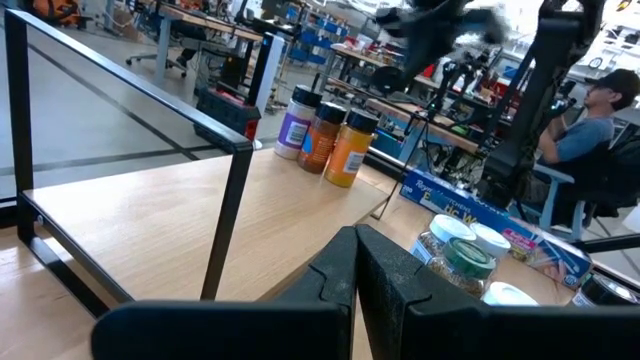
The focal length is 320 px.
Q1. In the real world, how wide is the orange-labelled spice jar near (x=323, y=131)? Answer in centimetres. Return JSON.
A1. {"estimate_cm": 4.3}

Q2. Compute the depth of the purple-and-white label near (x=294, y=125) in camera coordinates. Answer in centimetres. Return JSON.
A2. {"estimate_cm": 48.9}

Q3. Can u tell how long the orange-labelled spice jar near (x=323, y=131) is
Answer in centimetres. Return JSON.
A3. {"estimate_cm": 10.5}

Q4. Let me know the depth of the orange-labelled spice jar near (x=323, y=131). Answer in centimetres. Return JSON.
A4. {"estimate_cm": 47.2}

